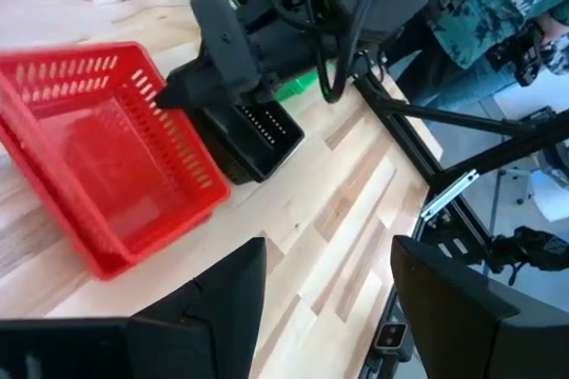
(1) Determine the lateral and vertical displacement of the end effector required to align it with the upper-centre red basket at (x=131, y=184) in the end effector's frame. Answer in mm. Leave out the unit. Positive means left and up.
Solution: [+181, -56]
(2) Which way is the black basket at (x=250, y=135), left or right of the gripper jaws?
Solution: left
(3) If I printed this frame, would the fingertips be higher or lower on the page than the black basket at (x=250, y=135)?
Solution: lower
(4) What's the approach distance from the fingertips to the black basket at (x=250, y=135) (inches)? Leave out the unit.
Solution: 15
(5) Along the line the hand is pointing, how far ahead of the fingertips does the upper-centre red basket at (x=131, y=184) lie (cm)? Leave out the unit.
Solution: 23
